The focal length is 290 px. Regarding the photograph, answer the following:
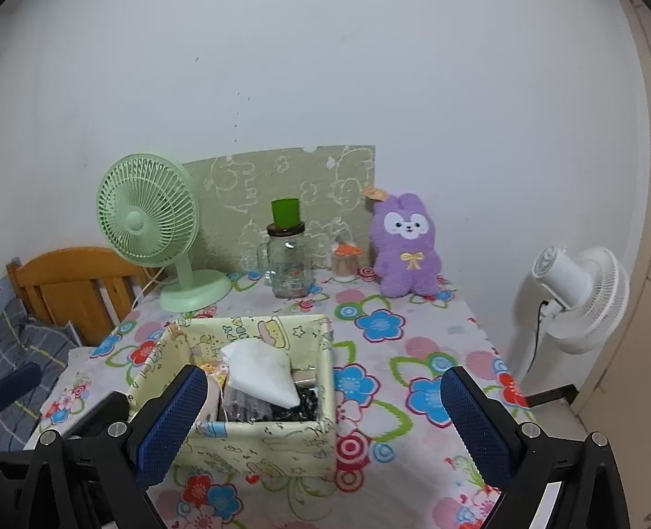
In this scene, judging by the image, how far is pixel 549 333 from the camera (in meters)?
0.54

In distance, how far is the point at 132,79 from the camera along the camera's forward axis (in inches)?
19.04

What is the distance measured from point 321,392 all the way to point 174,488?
0.649 feet

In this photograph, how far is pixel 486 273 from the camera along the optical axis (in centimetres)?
67.6

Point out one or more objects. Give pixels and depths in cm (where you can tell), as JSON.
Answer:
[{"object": "pale yellow fabric box", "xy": [279, 443], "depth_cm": 18.7}, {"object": "green desk fan", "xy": [149, 219], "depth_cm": 40.5}, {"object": "white floor fan", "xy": [575, 294]}, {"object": "purple plush rabbit", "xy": [407, 245], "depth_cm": 52.7}, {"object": "white soft pouch", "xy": [260, 370], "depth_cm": 25.7}]

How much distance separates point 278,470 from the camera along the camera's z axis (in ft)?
0.68

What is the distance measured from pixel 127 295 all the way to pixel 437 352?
81.5 cm

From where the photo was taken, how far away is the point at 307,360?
33.1 centimetres

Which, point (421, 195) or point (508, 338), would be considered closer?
point (421, 195)

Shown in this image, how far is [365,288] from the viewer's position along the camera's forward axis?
1.880 feet

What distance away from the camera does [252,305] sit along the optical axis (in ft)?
1.76

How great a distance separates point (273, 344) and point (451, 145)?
1.826ft

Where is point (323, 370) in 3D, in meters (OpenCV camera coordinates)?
(-0.002, 0.094, 0.241)

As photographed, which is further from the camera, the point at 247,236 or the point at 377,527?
the point at 247,236

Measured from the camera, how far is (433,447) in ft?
0.79

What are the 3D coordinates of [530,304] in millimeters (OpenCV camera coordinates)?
(636, 109, 709)

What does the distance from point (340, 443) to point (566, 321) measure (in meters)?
0.63

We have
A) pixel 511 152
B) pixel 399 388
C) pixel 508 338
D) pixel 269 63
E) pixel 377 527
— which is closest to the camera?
pixel 377 527
